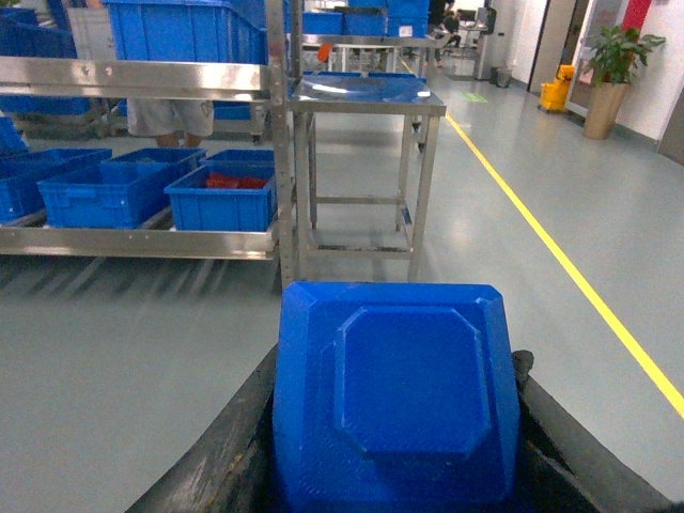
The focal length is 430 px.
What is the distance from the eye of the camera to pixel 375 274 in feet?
6.58

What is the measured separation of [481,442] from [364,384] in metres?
0.02

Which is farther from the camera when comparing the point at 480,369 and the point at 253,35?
the point at 253,35

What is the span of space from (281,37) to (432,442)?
4.788ft

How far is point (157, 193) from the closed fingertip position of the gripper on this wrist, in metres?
1.82

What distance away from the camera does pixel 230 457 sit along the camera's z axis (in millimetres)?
65

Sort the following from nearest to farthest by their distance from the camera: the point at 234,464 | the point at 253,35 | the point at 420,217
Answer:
1. the point at 234,464
2. the point at 253,35
3. the point at 420,217

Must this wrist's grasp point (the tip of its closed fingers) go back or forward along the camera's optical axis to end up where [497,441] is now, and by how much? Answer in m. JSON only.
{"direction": "back", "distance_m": 0.031}

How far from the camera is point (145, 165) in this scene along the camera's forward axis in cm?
185.0

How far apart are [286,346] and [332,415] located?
1.4cm

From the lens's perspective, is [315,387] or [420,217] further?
[420,217]

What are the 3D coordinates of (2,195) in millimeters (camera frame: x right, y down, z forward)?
(-1240, -257, 1527)

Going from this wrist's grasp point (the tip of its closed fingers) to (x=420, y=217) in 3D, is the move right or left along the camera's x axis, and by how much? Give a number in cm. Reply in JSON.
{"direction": "right", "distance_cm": 26.2}

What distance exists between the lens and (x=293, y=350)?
0.239ft

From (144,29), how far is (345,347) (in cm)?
143.9

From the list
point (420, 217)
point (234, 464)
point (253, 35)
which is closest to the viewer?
point (234, 464)

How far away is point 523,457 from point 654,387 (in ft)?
5.69

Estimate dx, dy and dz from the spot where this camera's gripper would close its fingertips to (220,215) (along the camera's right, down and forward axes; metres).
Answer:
(-0.473, -0.206, 1.423)

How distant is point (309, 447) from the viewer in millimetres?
66

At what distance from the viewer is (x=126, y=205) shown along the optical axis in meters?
1.52

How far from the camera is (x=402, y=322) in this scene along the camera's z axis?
71 mm

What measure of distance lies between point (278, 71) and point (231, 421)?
1.45 m

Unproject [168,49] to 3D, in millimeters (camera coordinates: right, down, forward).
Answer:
(-524, -620, 1223)

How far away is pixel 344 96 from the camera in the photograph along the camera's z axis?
1.57m

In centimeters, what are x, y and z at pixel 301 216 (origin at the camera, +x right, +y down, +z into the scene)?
(-20.1, -20.1, 171.6)

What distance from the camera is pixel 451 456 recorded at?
0.07 m
